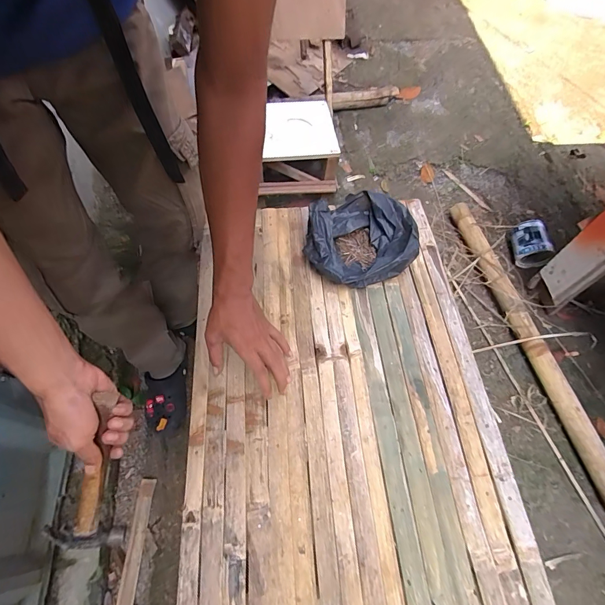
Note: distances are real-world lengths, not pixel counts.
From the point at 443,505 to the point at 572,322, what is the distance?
3.082ft

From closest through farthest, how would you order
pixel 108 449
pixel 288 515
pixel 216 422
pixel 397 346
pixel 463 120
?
pixel 108 449
pixel 288 515
pixel 216 422
pixel 397 346
pixel 463 120

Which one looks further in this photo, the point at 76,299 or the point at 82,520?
the point at 76,299

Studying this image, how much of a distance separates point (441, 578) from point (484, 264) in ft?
3.108

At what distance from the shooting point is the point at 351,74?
68.39 inches

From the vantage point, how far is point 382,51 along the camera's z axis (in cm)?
180.1

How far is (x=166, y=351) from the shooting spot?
0.859 meters

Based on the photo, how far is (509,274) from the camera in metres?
1.133

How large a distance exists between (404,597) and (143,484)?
678 millimetres

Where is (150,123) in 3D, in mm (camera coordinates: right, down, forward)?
(-215, -253, 510)

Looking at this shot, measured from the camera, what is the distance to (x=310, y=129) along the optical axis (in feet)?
3.906

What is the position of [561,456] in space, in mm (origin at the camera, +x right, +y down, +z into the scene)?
(686, 408, 954)

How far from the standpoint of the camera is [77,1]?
0.382 m

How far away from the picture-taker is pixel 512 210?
134.2cm

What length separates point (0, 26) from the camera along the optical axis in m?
0.358

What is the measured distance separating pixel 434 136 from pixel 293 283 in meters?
1.245

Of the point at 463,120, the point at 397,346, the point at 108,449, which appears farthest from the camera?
the point at 463,120

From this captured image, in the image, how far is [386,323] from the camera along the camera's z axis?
63.7cm

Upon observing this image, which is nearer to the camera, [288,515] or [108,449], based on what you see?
[108,449]

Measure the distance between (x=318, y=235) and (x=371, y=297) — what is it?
148 mm

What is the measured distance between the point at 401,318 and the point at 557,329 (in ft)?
2.479

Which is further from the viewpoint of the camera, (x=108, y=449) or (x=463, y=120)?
(x=463, y=120)

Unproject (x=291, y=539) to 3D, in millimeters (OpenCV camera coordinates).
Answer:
(-15, 316, 479)
